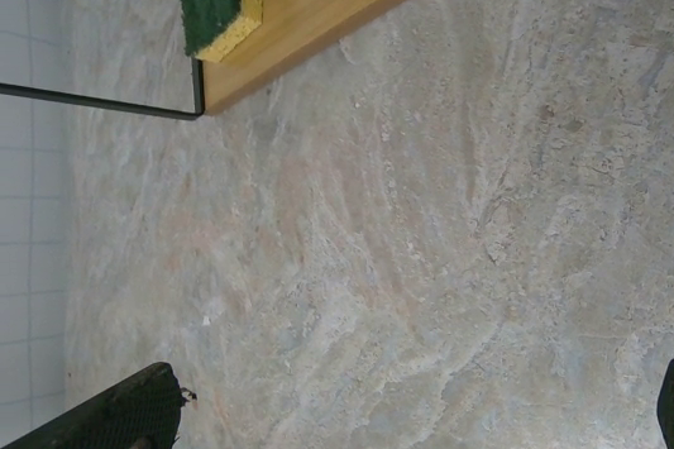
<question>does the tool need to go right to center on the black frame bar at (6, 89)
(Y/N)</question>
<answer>N</answer>
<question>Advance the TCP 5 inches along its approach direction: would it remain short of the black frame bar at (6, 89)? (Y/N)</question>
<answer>Y</answer>
